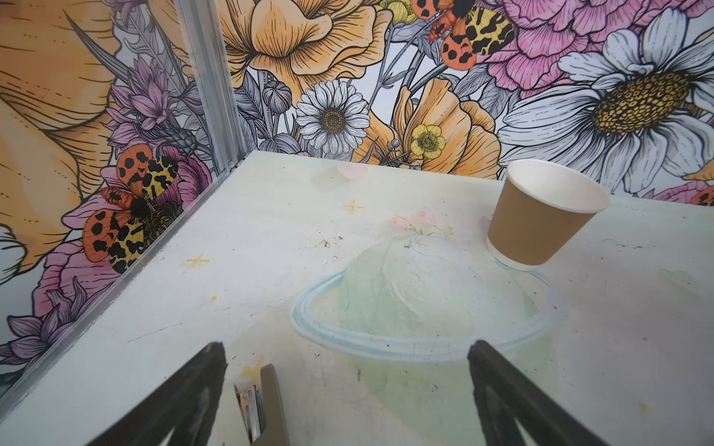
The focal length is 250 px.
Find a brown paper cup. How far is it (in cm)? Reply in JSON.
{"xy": [542, 216], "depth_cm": 23.2}
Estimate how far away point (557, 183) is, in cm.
26.1
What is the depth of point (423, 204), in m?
0.368
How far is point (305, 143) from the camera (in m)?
0.471
